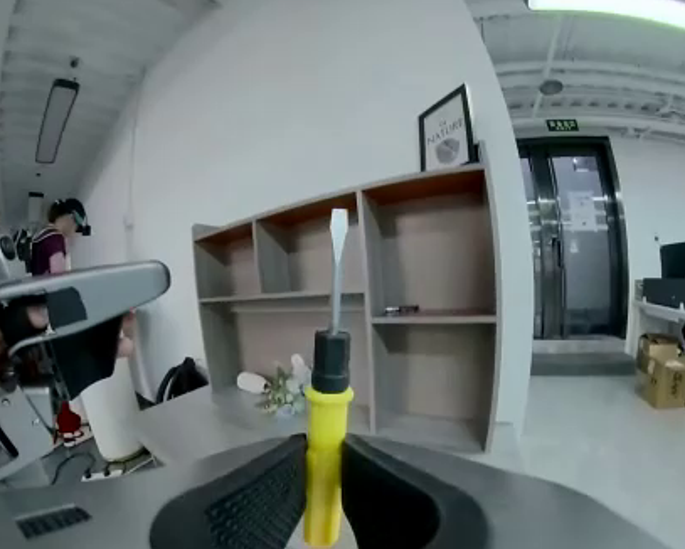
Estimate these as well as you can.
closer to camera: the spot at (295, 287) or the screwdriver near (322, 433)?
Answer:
The screwdriver near (322, 433)
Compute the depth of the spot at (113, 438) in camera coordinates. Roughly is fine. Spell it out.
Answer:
Seven hundred fifty-six millimetres
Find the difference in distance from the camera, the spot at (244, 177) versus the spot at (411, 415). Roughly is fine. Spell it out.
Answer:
Two hundred eighty-three millimetres
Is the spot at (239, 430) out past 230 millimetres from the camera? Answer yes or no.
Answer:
Yes
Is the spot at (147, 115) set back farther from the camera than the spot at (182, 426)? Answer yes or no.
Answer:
Yes
